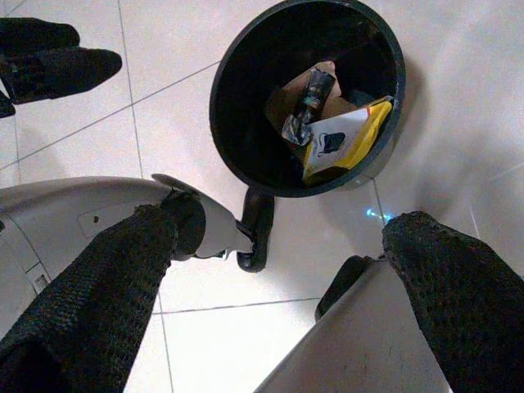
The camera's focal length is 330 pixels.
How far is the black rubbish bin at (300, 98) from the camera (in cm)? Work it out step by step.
Actual span ≈ 25.4 cm
Endpoints: (210, 98), (403, 98)
Span in pixels = 403 − 210 = 193 px
Depth = focal length × actual span ÷ span in pixels = 330 × 25.4 ÷ 193 = 43.4 cm
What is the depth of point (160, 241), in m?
0.093
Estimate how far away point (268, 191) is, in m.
0.403
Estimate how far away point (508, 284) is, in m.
0.066
